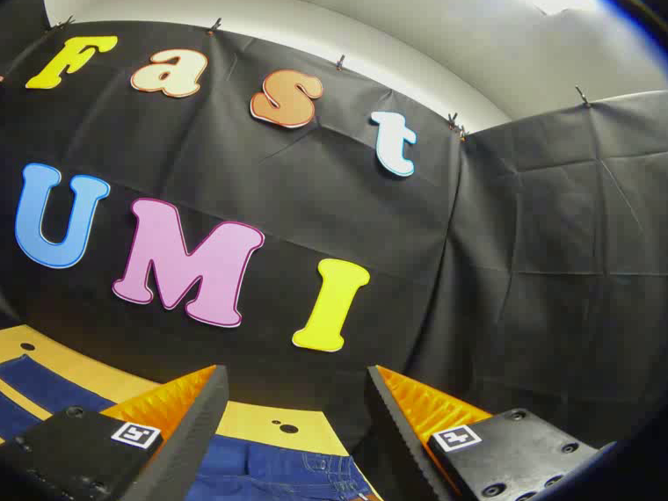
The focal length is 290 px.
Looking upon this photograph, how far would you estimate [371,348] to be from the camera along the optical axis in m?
0.795

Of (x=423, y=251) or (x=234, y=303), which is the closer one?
(x=234, y=303)

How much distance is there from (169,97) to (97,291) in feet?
2.075

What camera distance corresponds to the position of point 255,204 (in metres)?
0.649

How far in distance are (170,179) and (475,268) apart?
2.956ft

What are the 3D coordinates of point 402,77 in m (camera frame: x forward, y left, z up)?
(1.068, -0.358, 0.913)

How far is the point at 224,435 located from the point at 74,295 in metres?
0.550

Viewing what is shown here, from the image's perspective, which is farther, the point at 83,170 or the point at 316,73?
the point at 316,73

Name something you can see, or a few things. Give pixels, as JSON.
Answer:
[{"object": "waist", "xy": [356, 484]}]

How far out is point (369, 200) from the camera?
2.564ft

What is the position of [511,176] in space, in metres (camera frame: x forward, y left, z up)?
(0.758, -0.591, 0.263)

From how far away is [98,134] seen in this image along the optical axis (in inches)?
19.11

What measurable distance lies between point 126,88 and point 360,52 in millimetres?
1006

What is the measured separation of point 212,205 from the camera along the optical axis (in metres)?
0.608

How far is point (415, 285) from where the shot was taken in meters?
0.846

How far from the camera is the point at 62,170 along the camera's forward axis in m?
0.444

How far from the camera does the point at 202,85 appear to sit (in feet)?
1.962
